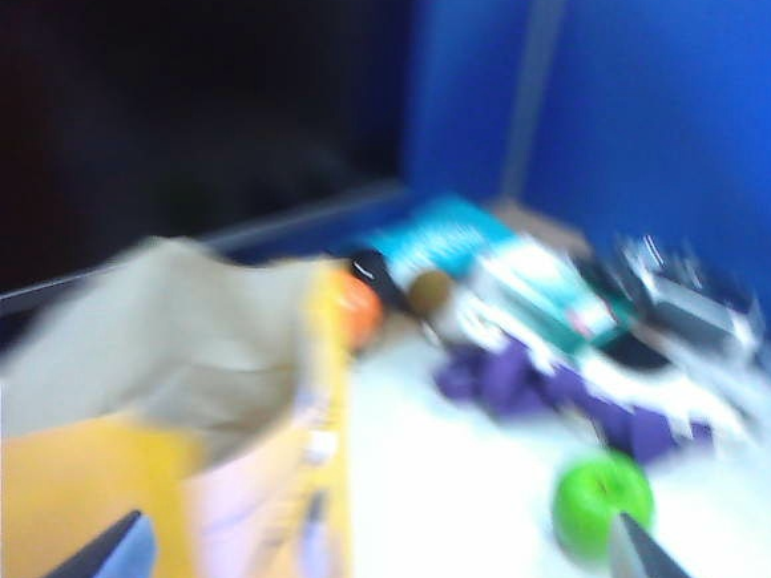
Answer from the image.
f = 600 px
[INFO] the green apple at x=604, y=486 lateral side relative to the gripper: Right
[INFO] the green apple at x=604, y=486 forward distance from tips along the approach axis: 10.4 in
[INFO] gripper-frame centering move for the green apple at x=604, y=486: Right: 5.3 in and down: 11.1 in
